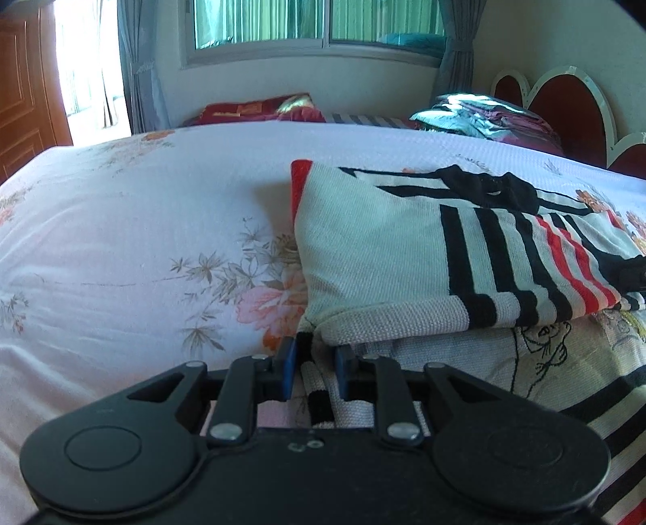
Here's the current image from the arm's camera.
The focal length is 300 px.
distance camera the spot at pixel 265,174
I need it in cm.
31.6 cm

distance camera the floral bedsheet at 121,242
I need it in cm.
22.1 cm

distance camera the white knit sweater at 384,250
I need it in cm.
20.0 cm

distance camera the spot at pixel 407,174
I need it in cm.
31.9 cm

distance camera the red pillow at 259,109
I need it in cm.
136.7 cm

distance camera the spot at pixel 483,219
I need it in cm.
23.6 cm

